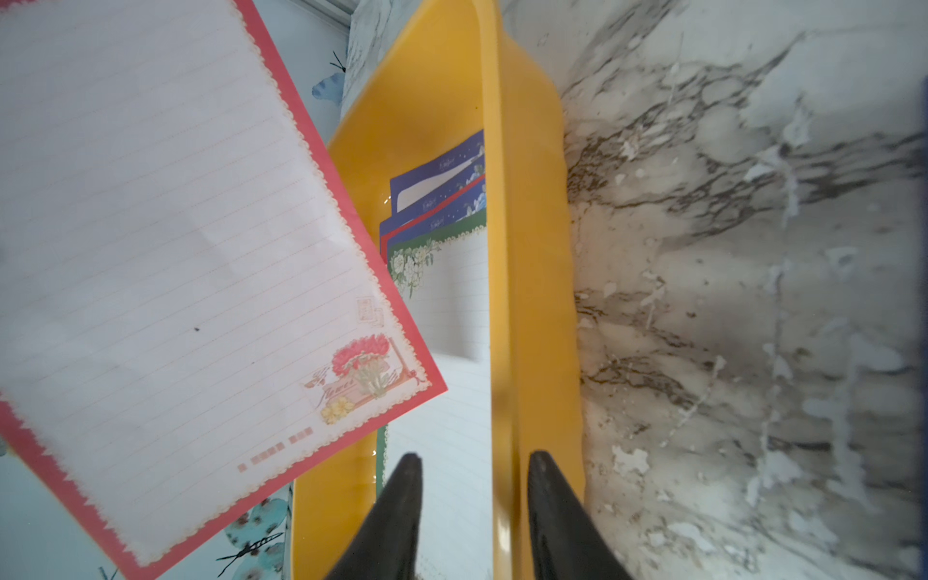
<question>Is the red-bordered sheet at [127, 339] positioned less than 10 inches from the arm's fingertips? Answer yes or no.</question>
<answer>yes</answer>
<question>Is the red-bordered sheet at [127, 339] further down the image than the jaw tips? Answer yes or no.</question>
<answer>no</answer>
